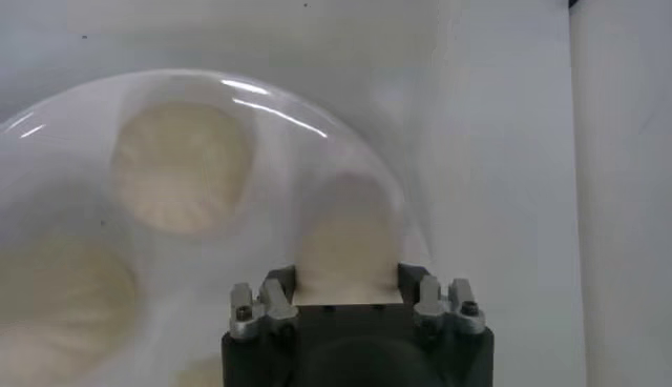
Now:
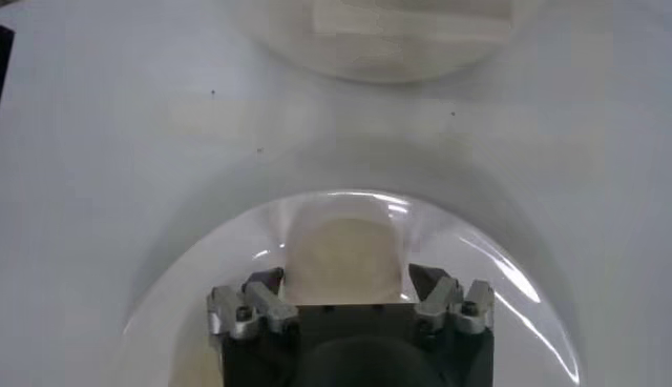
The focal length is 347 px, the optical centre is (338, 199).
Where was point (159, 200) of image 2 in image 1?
out of view
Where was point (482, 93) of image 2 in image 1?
out of view
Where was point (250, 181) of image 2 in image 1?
[76, 72]
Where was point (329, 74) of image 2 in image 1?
out of view
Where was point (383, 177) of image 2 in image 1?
[233, 68]
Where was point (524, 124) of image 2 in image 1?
[377, 17]
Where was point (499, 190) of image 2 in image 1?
[353, 82]
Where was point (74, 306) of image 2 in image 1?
out of view
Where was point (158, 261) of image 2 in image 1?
out of view
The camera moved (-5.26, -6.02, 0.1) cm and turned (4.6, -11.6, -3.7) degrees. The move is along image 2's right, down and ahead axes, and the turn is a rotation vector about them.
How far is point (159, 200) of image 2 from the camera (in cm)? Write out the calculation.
Match in image 1: out of view, so can't triangulate
Estimated depth ≈ 25.9 cm
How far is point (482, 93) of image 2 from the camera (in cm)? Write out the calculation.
Match in image 1: out of view, so can't triangulate
Estimated depth ≈ 27.7 cm
